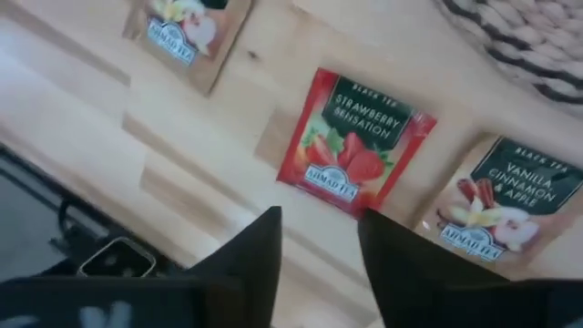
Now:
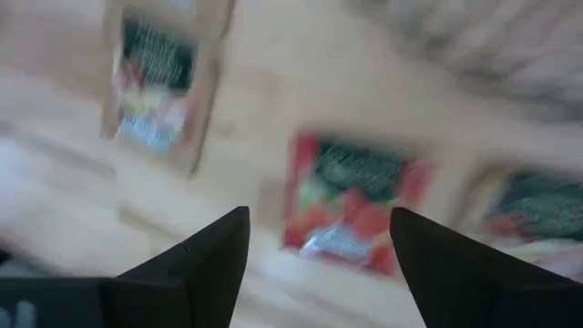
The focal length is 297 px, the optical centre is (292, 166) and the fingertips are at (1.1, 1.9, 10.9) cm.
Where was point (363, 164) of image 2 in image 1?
[369, 113]
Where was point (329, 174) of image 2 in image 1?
[336, 117]
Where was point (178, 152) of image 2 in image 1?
[200, 69]
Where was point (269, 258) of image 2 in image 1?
[263, 189]
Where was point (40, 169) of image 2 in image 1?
[49, 63]
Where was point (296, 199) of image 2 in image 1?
[302, 136]
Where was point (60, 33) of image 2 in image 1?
out of view
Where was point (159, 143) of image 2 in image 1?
[182, 56]
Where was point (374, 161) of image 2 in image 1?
[380, 112]
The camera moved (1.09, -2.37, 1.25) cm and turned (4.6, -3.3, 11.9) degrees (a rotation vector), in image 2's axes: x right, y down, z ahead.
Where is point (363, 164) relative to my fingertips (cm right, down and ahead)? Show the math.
Same point in image 1: (369, 113)
Lens distortion: small
Corrected for the turn = (369, 113) rotated by (-4.6, 3.3, -11.9) degrees = (376, 120)
Shift in y = 120 − 164 = -44 px
Pixels from centre = 120 − 166 = -46 px
Depth = (focal length × move down − pixels from centre × move ahead) ÷ shift = (297 × (-2.37) − (-46) × 1.25) ÷ (-44) = (-703.89 − (-57.5)) ÷ (-44) = -646.39 ÷ (-44) = 14.7 cm
Right of the camera = (x − centre x) × depth ÷ focal length = (363 − 292) × 14.7 ÷ 297 = 3.5 cm
Down from the camera = (y − centre y) × depth ÷ focal length = (164 − 166) × 14.7 ÷ 297 = -0.1 cm
From the fingertips = (right, down, depth) − fingertips = (3.5, -0.1, 14.7) − (1.1, 1.9, 10.9) = (2.4, -2.0, 3.8) cm
If I closed now, would that point be between the fingertips? no
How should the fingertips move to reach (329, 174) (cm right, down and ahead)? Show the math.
Same point in image 1: (336, 117)
Lens distortion: small
Corrected for the turn = (336, 117) rotated by (-4.6, 3.3, -11.9) degrees = (344, 131)
Shift in y = 131 − 174 = -43 px
Pixels from centre = 131 − 166 = -35 px
Depth = (focal length × move down − pixels from centre × move ahead) ÷ shift = (297 × (-2.37) − (-35) × 1.25) ÷ (-43) = (-703.89 − (-43.75)) ÷ (-43) = -660.14 ÷ (-43) = 15.4 cm
Right of the camera = (x − centre x) × depth ÷ focal length = (329 − 292) × 15.4 ÷ 297 = 1.9 cm
Down from the camera = (y − centre y) × depth ÷ focal length = (174 − 166) × 15.4 ÷ 297 = 0.4 cm
From the fingertips = (right, down, depth) − fingertips = (1.9, 0.4, 15.4) − (1.1, 1.9, 10.9) = (0.8, -1.5, 4.5) cm
If I closed now, would that point be between the fingertips? no
